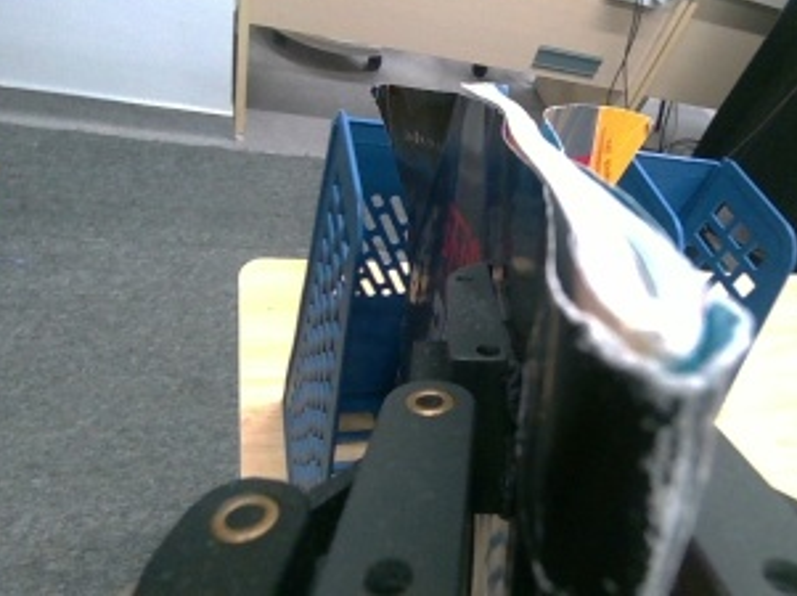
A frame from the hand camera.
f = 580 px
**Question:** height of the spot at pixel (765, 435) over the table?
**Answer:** The spot at pixel (765, 435) is 0.000 meters above the table.

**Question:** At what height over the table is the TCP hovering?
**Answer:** To bring its tips level with the table, the hand must descend 0.335 meters.

